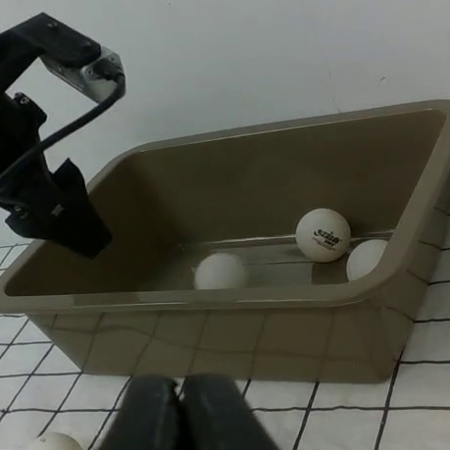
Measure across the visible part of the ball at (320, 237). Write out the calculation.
Real size ≈ 3.9 cm
Opposite edges: (304, 254), (341, 216)
Size in pixels = √((341 − 304)² + (254 − 216)²) = 53 px
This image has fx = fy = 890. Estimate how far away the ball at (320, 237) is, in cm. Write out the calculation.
Depth = focal length × real size / size in pixels = 890 × 3.9 / 53 = 65.5 cm
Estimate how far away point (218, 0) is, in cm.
66.4
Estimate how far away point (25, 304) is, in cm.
62.9
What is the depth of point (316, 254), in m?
0.653
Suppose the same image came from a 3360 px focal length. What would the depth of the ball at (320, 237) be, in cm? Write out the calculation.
Depth = focal length × real size / size in pixels = 3360 × 3.9 / 53 = 247.2 cm
